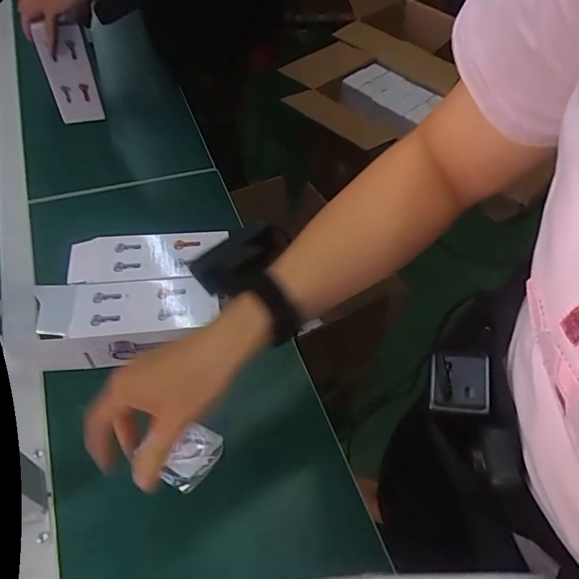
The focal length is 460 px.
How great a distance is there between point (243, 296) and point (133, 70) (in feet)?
3.189

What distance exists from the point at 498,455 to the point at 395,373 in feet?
2.384

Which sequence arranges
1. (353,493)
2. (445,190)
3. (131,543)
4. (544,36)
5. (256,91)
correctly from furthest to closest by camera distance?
1. (256,91)
2. (353,493)
3. (131,543)
4. (445,190)
5. (544,36)

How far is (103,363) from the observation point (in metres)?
0.533

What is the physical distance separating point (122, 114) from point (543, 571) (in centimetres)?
91.7

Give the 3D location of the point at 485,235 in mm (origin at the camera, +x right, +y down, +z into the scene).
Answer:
(222, -61, 521)

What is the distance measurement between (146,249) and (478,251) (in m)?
0.392

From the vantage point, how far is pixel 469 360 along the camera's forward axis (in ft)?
1.247

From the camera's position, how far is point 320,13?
87.29 inches

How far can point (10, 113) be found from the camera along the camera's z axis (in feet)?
3.629

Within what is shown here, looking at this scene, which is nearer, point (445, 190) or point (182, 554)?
point (445, 190)

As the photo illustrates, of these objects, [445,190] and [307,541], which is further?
[307,541]

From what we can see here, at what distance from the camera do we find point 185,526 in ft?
1.576

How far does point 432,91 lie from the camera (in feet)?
5.816

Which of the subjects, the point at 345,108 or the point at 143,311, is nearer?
the point at 143,311

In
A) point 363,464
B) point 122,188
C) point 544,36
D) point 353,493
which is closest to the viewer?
point 544,36

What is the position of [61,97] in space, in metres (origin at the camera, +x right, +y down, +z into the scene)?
(-0.359, -0.302, 0.723)

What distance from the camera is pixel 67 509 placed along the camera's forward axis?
17.99 inches

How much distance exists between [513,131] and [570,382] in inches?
6.16

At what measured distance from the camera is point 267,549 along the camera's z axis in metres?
0.484

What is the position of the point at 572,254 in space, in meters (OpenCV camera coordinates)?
(0.116, -0.014, 0.189)

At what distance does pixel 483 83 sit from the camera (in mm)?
264

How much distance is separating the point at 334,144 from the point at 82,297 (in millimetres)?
1641
